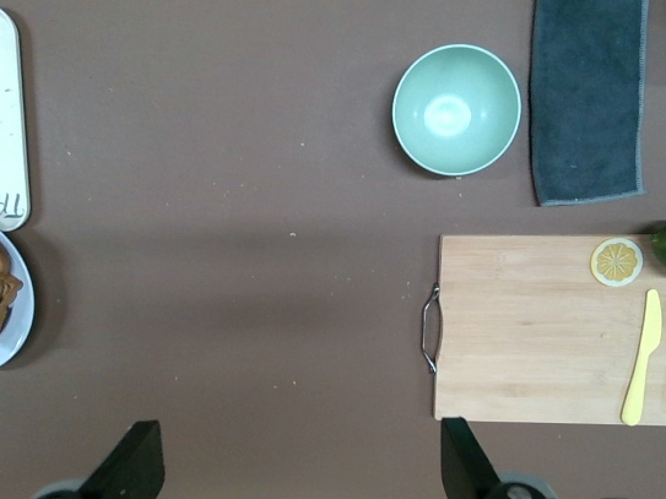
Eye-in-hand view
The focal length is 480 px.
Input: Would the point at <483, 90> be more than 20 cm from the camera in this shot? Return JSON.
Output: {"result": true}
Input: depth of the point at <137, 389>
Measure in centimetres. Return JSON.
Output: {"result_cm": 62.9}
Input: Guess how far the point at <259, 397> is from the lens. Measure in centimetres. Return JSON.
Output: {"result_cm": 62.1}
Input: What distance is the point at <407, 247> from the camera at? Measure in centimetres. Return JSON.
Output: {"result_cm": 57.8}
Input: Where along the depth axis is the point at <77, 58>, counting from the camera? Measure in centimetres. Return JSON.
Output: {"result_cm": 56.2}
